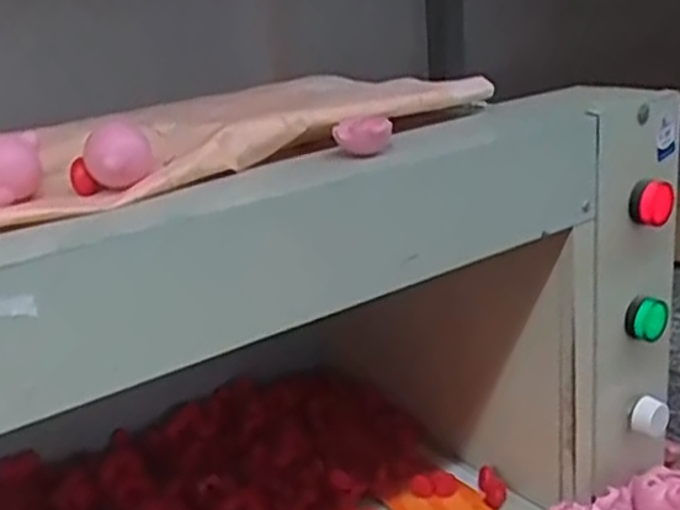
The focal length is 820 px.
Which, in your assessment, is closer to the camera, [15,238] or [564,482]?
[15,238]

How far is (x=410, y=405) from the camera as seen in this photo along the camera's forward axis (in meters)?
0.628

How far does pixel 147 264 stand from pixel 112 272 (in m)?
0.013

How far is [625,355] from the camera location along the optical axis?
51.2 cm

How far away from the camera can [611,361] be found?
512mm

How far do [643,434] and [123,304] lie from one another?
37.3 cm

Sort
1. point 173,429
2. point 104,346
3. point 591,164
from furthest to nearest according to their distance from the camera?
point 173,429
point 591,164
point 104,346

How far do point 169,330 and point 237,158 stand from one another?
9.9 centimetres

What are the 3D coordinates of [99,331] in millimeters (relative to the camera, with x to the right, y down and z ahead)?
(-90, 29, 309)

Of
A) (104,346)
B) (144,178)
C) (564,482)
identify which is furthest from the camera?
(564,482)

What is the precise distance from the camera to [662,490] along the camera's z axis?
1.571ft

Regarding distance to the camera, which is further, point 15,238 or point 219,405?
point 219,405

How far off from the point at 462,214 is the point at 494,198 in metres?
0.019

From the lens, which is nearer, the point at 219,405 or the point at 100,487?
the point at 100,487

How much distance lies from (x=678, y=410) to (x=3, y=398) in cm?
55.1

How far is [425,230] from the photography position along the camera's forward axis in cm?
44.8

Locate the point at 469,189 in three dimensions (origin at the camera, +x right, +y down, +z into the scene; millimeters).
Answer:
(70, -35, 436)

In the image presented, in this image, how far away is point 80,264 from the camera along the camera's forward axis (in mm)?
299

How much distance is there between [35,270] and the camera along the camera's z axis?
28.9 cm

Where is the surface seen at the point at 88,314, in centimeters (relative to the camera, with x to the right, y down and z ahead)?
(-9.2, 2.2, 30.5)

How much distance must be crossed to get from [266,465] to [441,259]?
23.0 centimetres

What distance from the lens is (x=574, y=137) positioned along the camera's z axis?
0.441m

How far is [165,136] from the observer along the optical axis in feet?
1.369
